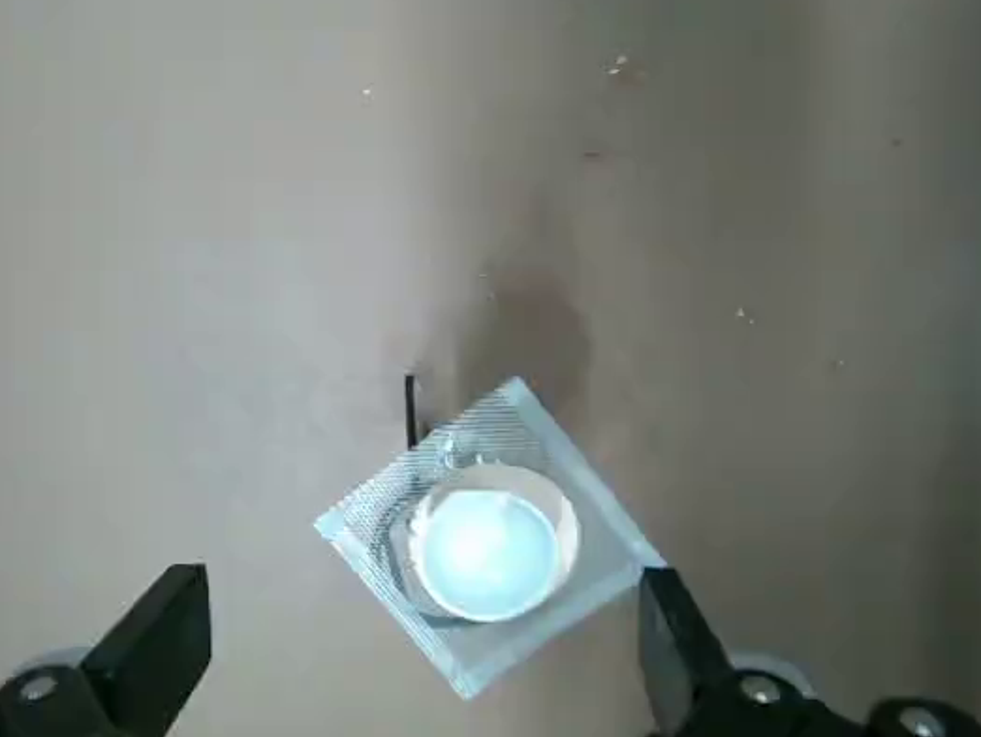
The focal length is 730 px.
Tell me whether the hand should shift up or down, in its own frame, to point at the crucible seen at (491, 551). Down.
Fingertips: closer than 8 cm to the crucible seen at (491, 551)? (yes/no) No.
